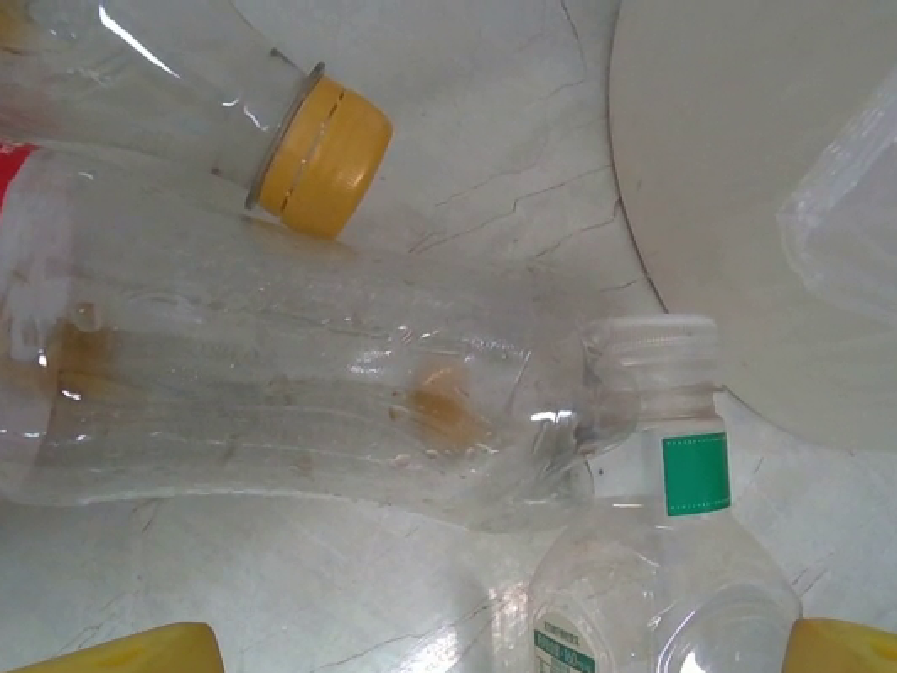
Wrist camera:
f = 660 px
If paint floods the photo upward from the bottom, does the orange cap near (331, 150) stay clear of it longer than the long bottle near (171, 346)? Answer: Yes.
Suppose someone rolled the long bottle near (171, 346) directly at the orange cap near (331, 150). Would it head toward the left or right of the photo? Answer: Right.
If this photo were flipped horizontally, left to right, would the orange cap near (331, 150) be on the left or right side of the long bottle near (171, 346)? Answer: Left.
